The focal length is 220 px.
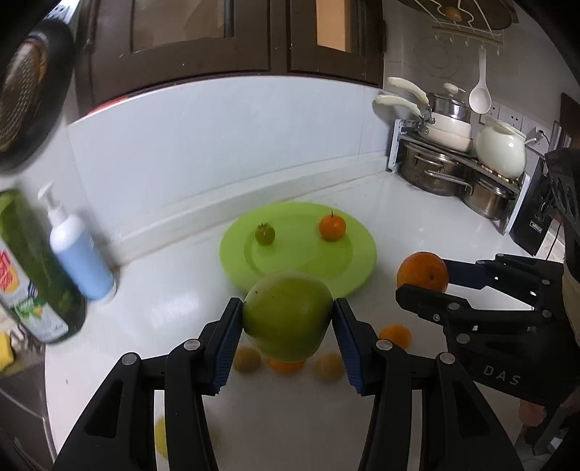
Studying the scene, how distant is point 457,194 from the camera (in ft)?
1.661

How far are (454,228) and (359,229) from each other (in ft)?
0.829

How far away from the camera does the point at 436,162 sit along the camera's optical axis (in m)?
0.449

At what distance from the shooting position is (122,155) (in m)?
0.238

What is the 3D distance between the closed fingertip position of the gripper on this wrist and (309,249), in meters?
0.203

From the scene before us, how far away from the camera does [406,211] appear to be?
432mm

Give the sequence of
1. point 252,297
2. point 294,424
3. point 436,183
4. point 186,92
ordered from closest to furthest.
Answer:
point 252,297
point 294,424
point 186,92
point 436,183

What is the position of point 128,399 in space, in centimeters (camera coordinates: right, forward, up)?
(-5.0, 4.4, -4.8)

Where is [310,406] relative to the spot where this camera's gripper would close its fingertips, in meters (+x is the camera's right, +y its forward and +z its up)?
(0.021, 0.034, -0.111)

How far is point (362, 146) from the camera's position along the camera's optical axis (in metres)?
0.522

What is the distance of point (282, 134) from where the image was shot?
1.254 ft

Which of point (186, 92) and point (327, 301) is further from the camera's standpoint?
point (186, 92)

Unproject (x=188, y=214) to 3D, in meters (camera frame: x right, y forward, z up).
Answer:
(-0.167, 0.345, 0.054)

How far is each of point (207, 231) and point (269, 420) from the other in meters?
0.312

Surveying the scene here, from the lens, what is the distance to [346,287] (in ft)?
0.835

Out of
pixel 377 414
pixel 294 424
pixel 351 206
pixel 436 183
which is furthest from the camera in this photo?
pixel 436 183

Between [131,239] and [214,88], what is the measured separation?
27.3cm

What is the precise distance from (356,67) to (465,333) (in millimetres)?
648

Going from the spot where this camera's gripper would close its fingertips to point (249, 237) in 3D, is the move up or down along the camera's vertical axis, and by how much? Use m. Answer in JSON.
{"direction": "up", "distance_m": 0.048}

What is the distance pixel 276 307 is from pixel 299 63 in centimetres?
50.4

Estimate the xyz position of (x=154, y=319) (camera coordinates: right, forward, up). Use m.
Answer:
(-0.168, 0.234, -0.091)

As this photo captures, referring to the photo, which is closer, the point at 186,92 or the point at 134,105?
the point at 134,105

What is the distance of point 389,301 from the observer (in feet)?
0.840

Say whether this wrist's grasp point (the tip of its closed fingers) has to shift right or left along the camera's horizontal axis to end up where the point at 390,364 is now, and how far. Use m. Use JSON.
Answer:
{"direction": "right", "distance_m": 0.036}

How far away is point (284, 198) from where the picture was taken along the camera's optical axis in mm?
446

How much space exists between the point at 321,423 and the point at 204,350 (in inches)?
6.03

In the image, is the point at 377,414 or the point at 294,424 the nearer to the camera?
the point at 377,414
